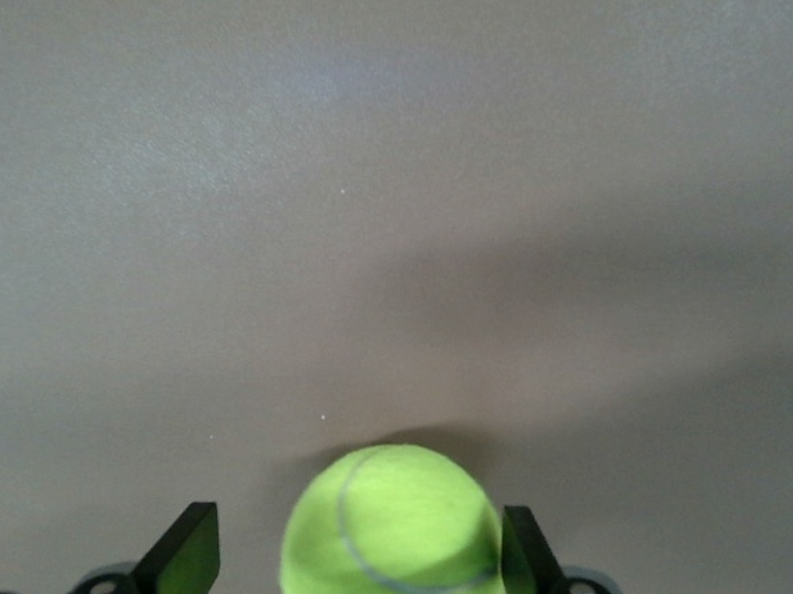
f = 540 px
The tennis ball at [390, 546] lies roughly 3.2 cm from the fingertips.
